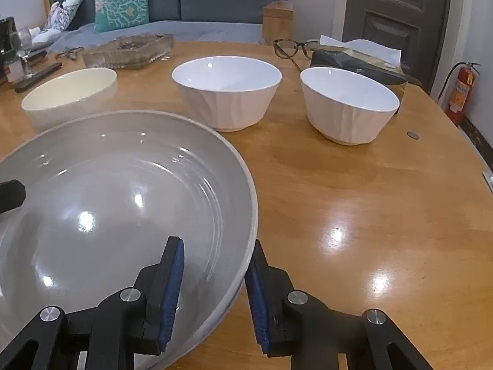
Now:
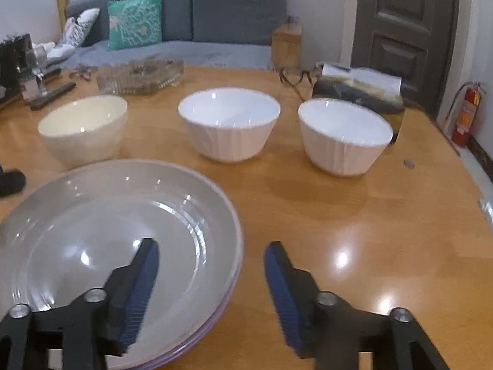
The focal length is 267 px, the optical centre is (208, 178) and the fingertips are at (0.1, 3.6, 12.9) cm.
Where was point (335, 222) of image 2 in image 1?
[345, 191]
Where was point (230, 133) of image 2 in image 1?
[230, 98]
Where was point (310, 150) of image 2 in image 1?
[315, 118]
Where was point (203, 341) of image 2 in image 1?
[218, 328]
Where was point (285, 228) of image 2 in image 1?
[295, 198]
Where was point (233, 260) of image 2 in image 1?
[251, 229]
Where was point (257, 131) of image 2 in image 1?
[259, 97]
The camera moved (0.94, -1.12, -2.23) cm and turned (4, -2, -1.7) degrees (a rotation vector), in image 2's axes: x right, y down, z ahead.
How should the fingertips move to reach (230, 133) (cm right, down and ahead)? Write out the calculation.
Match in image 1: (230, 98)
Lens distortion: too large to triangulate
Depth by eye ≈ 26.2 cm
Right of the camera = (x - centre x) × depth / focal length = (230 - 208) × 26.2 / 267 = 2.2 cm
Down from the camera = (y - centre y) × depth / focal length = (133 - 178) × 26.2 / 267 = -4.4 cm
From the fingertips = (right, down, depth) - fingertips = (2.2, -4.4, 26.2) - (0.1, 3.6, 12.9) = (2.1, -8.0, 13.3) cm
If I closed now, would that point be between the fingertips? no
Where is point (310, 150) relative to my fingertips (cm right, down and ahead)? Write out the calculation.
Match in image 1: (315, 118)
Lens distortion: too large to triangulate
Depth by eye ≈ 28.8 cm
Right of the camera ≈ 11.6 cm
Down from the camera ≈ -3.1 cm
From the fingertips = (right, down, depth) - fingertips = (11.6, -3.1, 28.8) - (0.1, 3.6, 12.9) = (11.5, -6.7, 15.9) cm
If I closed now, would that point be between the fingertips? no
